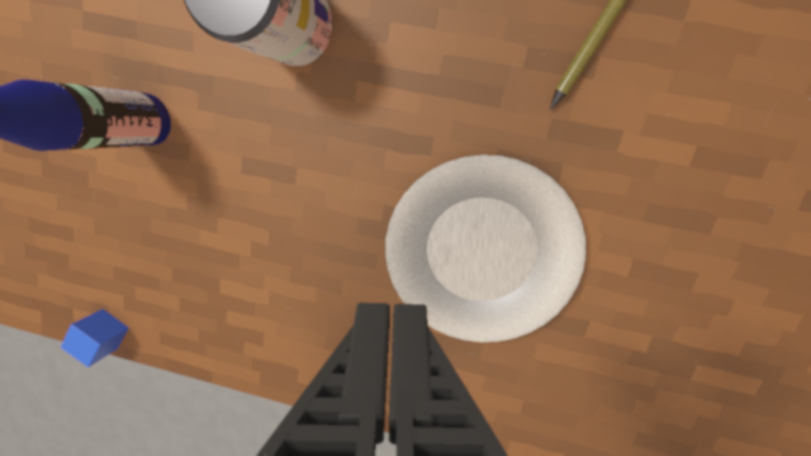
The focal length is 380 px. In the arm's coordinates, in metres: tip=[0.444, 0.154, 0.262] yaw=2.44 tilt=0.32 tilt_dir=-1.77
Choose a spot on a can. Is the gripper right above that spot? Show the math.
Can: at (268, 27)
Where the gripper would land: (444, 183)
Offset right in the image ~ -0.122 m
Offset up in the image ~ 0.115 m
Image right, in the arm's axes = (cos(yaw), sin(yaw)) = (cos(2.44), sin(2.44)) = (-0.764, 0.645)
Image up, in the arm's axes = (-sin(yaw), cos(yaw)) = (-0.645, -0.764)
Move = offset right * image right + offset up * image up = -0.122 * (-0.764, 0.645) + 0.115 * (-0.645, -0.764) = (0.019, -0.167) m
Goal = tip + move = (0.444, 0.154) + (0.019, -0.167) = (0.463, -0.013) m
Distance to move = sqrt(0.019**2 + (-0.167)**2) = 0.168 m
Lined up (within 0.02 m)? 0.168 >= 0.02, so no
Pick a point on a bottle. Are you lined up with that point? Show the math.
Bottle: at (79, 117)
Where the gripper would land: (444, 183)
Offset right in the image ~ -0.293 m
Offset up in the image ~ 0.051 m
Image right, in the arm's axes = (cos(yaw), sin(yaw)) = (cos(2.44), sin(2.44)) = (-0.764, 0.645)
Image up, in the arm's axes = (-sin(yaw), cos(yaw)) = (-0.645, -0.764)
Move = offset right * image right + offset up * image up = -0.293 * (-0.764, 0.645) + 0.051 * (-0.645, -0.764) = (0.191, -0.228) m
Goal = tip + move = (0.444, 0.154) + (0.191, -0.228) = (0.635, -0.074) m
Distance to move = sqrt(0.191**2 + (-0.228)**2) = 0.297 m
Lined up (within 0.02 m)? 0.297 >= 0.02, so no
